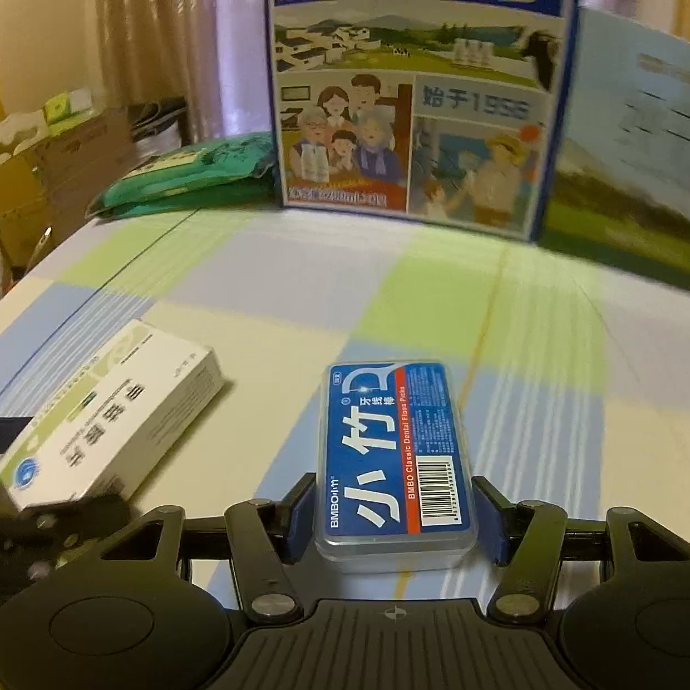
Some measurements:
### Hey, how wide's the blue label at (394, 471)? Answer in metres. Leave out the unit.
0.044

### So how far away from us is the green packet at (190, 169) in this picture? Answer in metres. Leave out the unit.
0.318

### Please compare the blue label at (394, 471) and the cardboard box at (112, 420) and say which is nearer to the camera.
blue label

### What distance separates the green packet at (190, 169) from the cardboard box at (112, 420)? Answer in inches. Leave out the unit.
10.9

